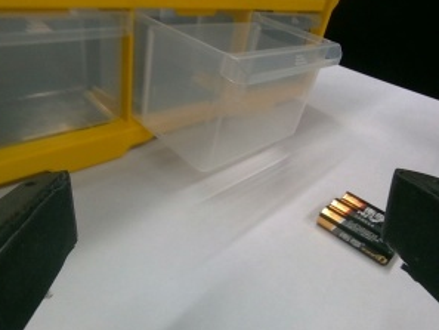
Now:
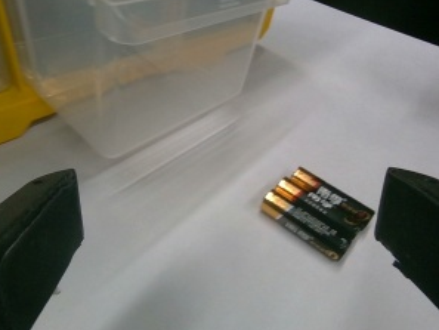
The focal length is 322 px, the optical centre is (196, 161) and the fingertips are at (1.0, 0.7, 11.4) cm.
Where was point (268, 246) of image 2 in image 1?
[325, 251]
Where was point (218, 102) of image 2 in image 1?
[275, 140]
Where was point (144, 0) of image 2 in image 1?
[253, 57]
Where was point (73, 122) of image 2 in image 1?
[171, 144]
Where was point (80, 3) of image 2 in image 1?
[208, 58]
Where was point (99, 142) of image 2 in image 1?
[194, 160]
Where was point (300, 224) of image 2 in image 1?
[353, 233]
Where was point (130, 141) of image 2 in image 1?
[218, 159]
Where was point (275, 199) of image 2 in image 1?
[330, 213]
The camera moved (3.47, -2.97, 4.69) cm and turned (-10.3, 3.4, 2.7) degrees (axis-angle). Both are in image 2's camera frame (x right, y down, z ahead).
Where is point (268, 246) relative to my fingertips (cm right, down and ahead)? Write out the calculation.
In image 1: (325, 251)
Lens distortion: small
Corrected for the turn = (325, 251) rotated by (10.3, -3.4, -2.7) degrees = (302, 184)
Parallax in y = 184 - 246 = -62 px
Pixels from centre = 184 - 161 = 23 px
Depth = (focal length × move down - pixels from centre × move ahead) / parallax = (322 × (-2.97) - 23 × 4.69) / (-62) = (-956.34 - 107.87) / (-62) = -1064.21 / (-62) = 17.2 cm
Right of the camera = (x - centre x) × depth / focal length = (268 - 196) × 17.2 / 322 = 3.8 cm
Down from the camera = (y - centre y) × depth / focal length = (246 - 161) × 17.2 / 322 = 4.5 cm
From the fingertips = (right, down, depth) - fingertips = (3.8, 4.5, 17.2) - (1.0, 0.7, 11.4) = (2.8, 3.8, 5.8) cm
Would the fingertips close on that exact spot? no
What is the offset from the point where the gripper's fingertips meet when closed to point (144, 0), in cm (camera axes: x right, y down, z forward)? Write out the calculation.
In image 1: (253, 57)
Lens distortion: small
Corrected for the turn = (253, 57) rotated by (10.3, -3.4, -2.7) degrees = (230, -13)
Parallax in x = 230 - 144 = 86 px
Pixels from centre = 230 - 196 = 34 px
Depth = (focal length × move right - pixels from centre × move ahead) / parallax = (322 × 3.47 - 34 × 4.69) / 86 = (1117.34 - 159.46) / 86 = 957.88 / 86 = 11.1 cm
Right of the camera = (x - centre x) × depth / focal length = (144 - 196) × 11.1 / 322 = -1.8 cm
Down from the camera = (y - centre y) × depth / focal length = (0 - 161) × 11.1 / 322 = -5.5 cm
From the fingertips = (right, down, depth) - fingertips = (-1.8, -5.5, 11.1) - (1.0, 0.7, 11.4) = (-2.8, -6.2, -0.3) cm
Would the fingertips close on that exact spot? no
